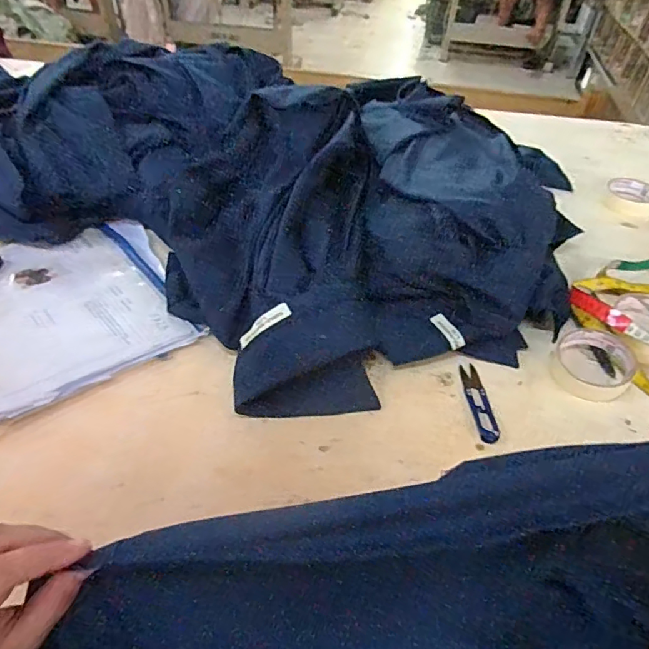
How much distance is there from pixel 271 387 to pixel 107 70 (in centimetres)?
56.6

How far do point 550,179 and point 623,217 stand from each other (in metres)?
0.137

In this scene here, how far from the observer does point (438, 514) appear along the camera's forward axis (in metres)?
0.336

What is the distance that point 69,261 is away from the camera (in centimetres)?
64.9

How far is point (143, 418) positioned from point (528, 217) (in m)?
0.501

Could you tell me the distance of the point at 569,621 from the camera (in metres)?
0.287

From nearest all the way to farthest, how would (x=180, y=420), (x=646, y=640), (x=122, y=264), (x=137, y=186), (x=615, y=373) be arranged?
(x=646, y=640)
(x=180, y=420)
(x=615, y=373)
(x=122, y=264)
(x=137, y=186)

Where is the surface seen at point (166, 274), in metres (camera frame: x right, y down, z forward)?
(-0.198, -0.059, 0.638)

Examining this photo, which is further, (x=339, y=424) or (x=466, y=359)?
(x=466, y=359)

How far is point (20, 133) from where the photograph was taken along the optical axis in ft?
2.182

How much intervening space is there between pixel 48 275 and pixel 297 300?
13.06 inches

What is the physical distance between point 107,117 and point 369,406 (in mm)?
552

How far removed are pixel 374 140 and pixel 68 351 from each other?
486mm

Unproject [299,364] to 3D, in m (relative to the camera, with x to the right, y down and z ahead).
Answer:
(-0.024, 0.044, 0.501)

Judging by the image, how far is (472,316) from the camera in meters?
0.570

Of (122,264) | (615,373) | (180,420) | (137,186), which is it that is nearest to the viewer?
(180,420)

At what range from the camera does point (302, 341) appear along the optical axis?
1.661ft

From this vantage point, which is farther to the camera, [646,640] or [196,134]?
[196,134]

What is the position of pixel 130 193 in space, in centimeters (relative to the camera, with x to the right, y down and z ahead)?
(-27.2, -17.9, 73.1)

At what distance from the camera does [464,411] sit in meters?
0.500

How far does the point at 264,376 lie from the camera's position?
0.491 meters

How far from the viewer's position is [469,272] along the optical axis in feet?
1.902
